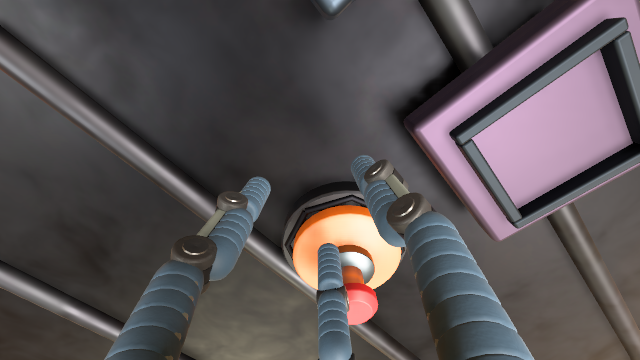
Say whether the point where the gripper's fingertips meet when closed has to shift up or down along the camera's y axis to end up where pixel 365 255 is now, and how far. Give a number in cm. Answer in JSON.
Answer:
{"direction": "down", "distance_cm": 4.0}

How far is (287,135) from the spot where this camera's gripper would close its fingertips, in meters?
0.077

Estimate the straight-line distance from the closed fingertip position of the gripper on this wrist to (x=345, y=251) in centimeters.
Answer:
5.9

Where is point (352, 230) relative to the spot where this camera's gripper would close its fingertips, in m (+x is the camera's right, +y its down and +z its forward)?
(0.028, 0.020, 0.044)

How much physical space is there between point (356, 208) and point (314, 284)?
85 mm

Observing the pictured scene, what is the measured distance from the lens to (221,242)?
10.1 centimetres

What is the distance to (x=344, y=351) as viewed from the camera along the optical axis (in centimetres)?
11.7

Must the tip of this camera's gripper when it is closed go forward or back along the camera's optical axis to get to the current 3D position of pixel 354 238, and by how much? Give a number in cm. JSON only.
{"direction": "forward", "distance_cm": 4.7}

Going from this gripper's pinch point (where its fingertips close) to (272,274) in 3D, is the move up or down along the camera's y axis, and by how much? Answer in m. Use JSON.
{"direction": "down", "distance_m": 0.083}

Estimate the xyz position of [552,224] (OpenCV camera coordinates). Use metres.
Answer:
(0.222, 0.043, 0.247)

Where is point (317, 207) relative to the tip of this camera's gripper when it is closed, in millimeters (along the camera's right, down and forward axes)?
(0, 3, 54)

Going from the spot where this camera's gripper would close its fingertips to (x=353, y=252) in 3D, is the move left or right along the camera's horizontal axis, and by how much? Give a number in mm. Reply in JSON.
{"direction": "right", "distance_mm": 29}

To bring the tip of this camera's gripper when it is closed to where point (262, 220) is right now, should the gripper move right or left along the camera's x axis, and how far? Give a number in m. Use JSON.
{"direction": "left", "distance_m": 0.053}

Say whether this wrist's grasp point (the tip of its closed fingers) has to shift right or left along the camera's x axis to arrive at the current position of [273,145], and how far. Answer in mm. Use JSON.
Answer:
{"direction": "left", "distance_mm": 36}

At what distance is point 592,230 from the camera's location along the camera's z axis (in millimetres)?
258

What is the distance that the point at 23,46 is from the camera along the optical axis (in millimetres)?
177

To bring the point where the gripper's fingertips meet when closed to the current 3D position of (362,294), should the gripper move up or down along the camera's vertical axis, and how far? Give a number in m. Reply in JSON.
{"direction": "down", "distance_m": 0.058}

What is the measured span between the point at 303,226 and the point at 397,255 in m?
0.085

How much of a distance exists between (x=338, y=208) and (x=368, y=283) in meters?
0.080

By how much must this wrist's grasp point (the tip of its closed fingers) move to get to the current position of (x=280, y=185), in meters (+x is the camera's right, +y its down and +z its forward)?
(-0.033, -0.016, 0.067)
